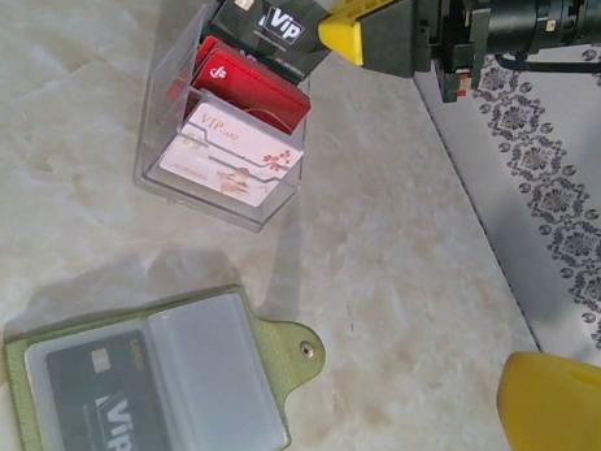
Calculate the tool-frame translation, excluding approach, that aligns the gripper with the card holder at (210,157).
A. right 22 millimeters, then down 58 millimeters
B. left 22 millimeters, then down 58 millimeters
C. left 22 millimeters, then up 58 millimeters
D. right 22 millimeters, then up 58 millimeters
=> B. left 22 millimeters, then down 58 millimeters
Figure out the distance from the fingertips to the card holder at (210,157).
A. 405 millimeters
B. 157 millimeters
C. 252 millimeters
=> C. 252 millimeters
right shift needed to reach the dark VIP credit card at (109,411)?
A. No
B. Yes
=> A. No
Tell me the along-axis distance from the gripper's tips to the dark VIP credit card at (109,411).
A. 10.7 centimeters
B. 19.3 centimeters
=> A. 10.7 centimeters
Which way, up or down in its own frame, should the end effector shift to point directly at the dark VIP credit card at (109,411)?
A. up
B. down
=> B. down
